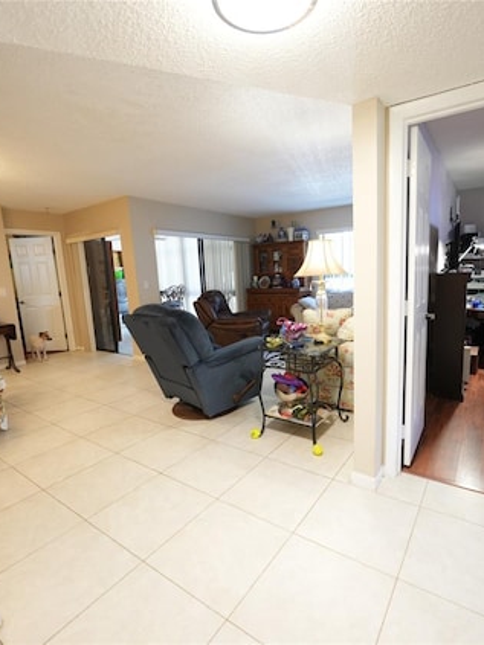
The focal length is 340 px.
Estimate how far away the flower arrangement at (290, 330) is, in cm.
260.5
